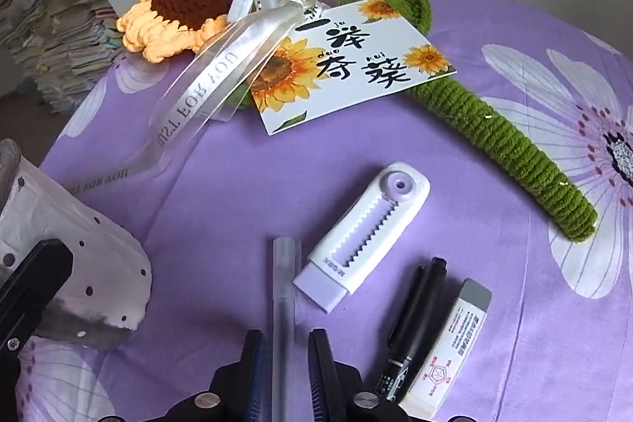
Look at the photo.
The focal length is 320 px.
Question: Reading the image line by line, starting at the top like a page of text, which of the grey-white eraser at (x=453, y=347) or the white retractable eraser at (x=361, y=238) comes later? Answer in JSON.
Answer: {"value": "the grey-white eraser"}

Question: A curtain is raised over the photo from its bottom edge. Which of the grey-white eraser at (x=453, y=347) or the white retractable eraser at (x=361, y=238) gets covered first? Answer in JSON.
Answer: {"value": "the grey-white eraser"}

